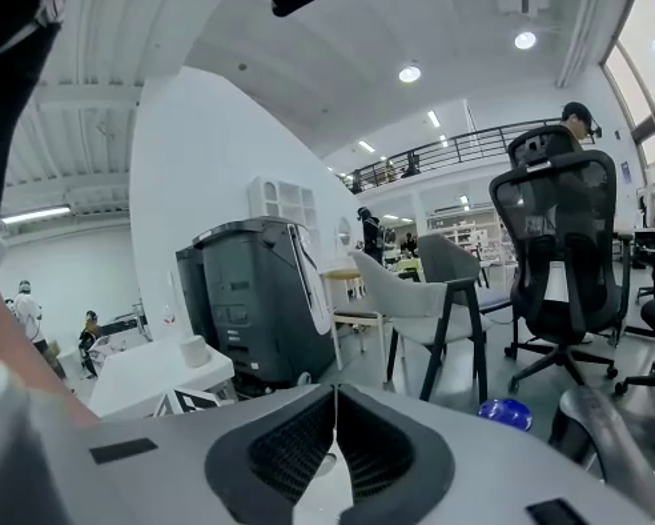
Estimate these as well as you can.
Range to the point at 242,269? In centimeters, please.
101.6 cm
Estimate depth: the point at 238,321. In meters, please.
1.034 m
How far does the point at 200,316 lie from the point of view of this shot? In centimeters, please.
135.2 cm
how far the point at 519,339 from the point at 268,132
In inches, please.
155.0 in
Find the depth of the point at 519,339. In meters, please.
0.891 m
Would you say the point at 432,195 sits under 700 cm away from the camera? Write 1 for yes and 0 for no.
1
